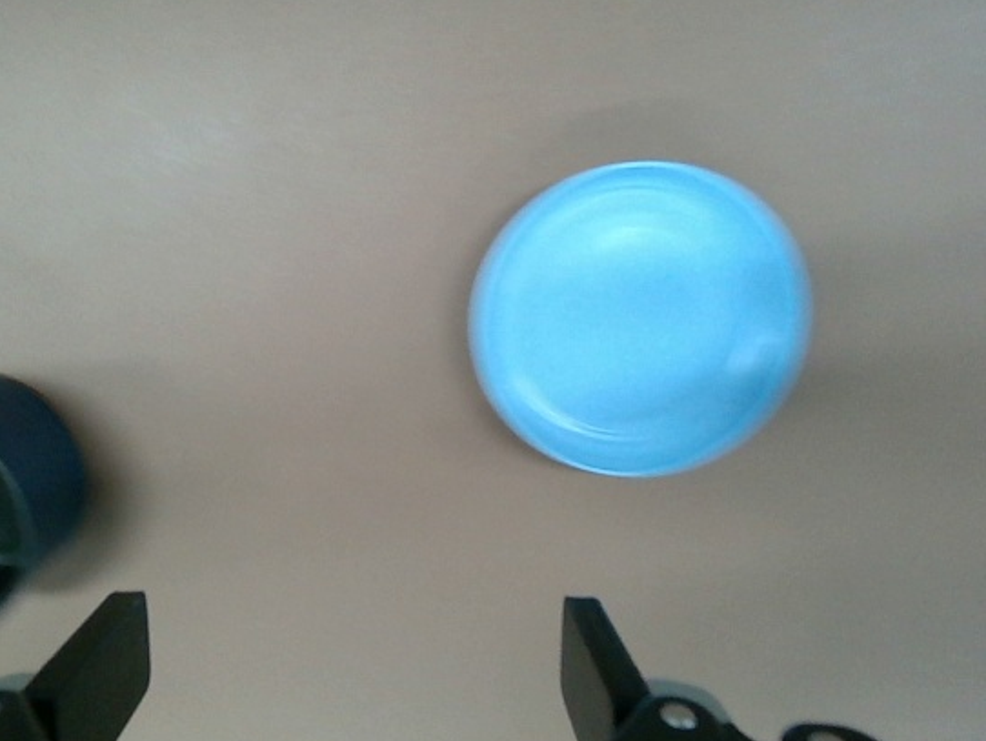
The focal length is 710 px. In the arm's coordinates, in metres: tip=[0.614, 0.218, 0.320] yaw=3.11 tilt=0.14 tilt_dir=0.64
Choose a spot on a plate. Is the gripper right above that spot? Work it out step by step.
Plate: at (641, 312)
Going straight down, the gripper lands at: (439, 348)
Gap right in the picture: about 0.130 m
Gap up in the picture: about 0.027 m
Picture right, in the arm's axes = (cos(yaw), sin(yaw)) = (cos(3.11), sin(3.11)) = (-1.000, 0.032)
Picture up, in the arm's axes = (-sin(yaw), cos(yaw)) = (-0.032, -1.000)
Move = gap right * picture right + gap up * picture up = 0.130 * (-1.000, 0.032) + 0.027 * (-0.032, -1.000) = (-0.131, -0.023) m
Target = tip + move = (0.614, 0.218) + (-0.131, -0.023) = (0.483, 0.195) m
Length of the move = sqrt((-0.131)^2 + (-0.023)^2) = 0.133 m
Lined up (within 0.02 m)? 0.133 >= 0.02, so no
